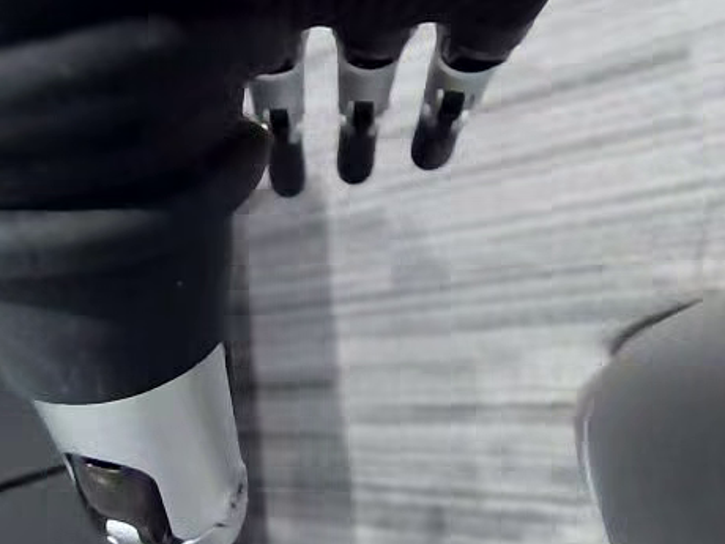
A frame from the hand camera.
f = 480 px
I need the actual distance from the spot at pixel x=245, y=210 to the spot at pixel x=610, y=163, not the on-screen one. I need it in mm. Format: JSON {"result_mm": 498}
Checking: how far is the spot at pixel x=226, y=423 from my camera right now (mm)? Format: JSON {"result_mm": 74}
From the camera's point of view, is the spot at pixel x=497, y=376 more than 200 millimeters away? Format: JSON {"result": true}
From the viewpoint of this shot, is the spot at pixel x=637, y=278 under 900 millimeters away? Format: JSON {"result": true}
